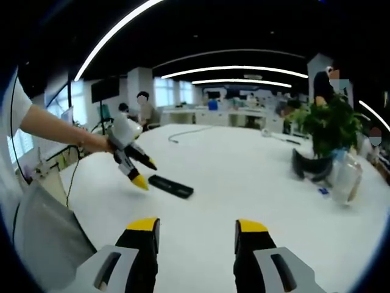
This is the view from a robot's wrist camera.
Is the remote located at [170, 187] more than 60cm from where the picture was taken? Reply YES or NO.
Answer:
NO.
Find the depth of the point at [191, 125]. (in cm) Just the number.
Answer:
121.1
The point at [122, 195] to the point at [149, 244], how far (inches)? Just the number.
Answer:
12.3
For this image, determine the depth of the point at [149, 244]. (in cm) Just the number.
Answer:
6.7
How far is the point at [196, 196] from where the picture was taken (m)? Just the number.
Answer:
0.318
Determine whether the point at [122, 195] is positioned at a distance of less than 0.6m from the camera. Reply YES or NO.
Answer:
YES.
